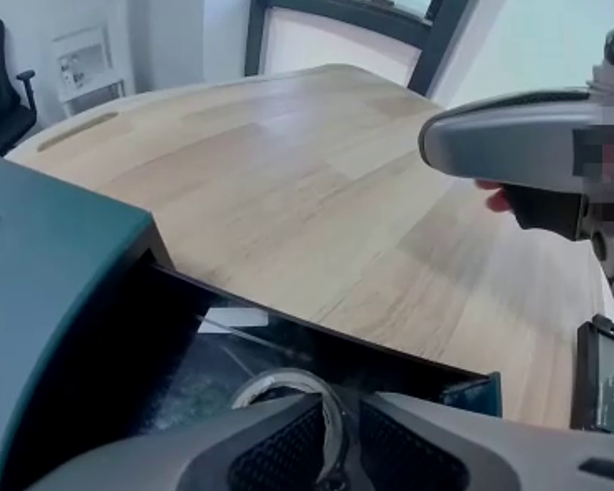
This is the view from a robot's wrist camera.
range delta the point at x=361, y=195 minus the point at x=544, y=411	0.130 m.
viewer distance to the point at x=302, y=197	0.232 m.
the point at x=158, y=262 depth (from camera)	0.113 m.
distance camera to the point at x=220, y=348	0.132 m.
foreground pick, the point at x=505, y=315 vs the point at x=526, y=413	The point at x=526, y=413.
